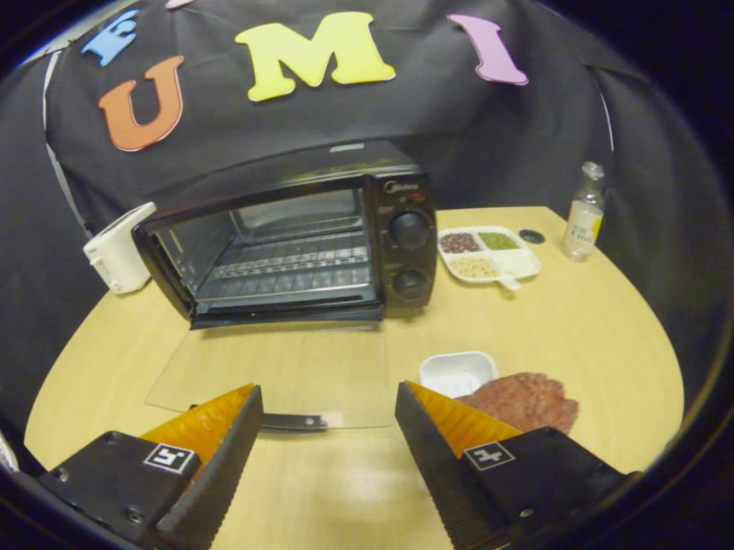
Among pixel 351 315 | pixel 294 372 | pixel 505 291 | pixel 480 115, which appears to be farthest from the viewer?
pixel 480 115

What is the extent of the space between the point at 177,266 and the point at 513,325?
44.1 centimetres

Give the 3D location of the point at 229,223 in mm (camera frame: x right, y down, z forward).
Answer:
(-249, -110, 450)

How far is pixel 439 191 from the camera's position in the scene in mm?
663

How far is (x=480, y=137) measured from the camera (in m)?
0.57

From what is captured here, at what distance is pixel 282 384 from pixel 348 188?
24.6cm

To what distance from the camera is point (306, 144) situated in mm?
573

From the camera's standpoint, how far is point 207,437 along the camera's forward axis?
0.07 m

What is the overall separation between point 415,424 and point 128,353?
481 mm

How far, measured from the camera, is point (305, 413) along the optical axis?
0.24 metres

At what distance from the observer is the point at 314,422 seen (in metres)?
0.19

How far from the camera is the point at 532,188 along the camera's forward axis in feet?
2.15

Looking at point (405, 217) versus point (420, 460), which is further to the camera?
point (405, 217)

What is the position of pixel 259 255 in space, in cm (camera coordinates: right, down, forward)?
(-18.3, -4.0, 44.4)

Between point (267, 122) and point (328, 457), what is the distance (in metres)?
0.73

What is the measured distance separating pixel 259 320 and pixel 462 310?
26.8 cm

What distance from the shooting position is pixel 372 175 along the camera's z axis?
0.23 metres

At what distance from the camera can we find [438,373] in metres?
0.24

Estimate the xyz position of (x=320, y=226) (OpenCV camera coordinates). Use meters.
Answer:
(-0.083, -0.102, 0.490)

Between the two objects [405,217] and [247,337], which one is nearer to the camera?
[405,217]

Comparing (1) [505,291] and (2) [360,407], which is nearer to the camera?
(2) [360,407]

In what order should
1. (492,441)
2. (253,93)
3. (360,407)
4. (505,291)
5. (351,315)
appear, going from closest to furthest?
1. (492,441)
2. (360,407)
3. (351,315)
4. (505,291)
5. (253,93)

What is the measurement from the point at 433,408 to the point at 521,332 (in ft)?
0.82
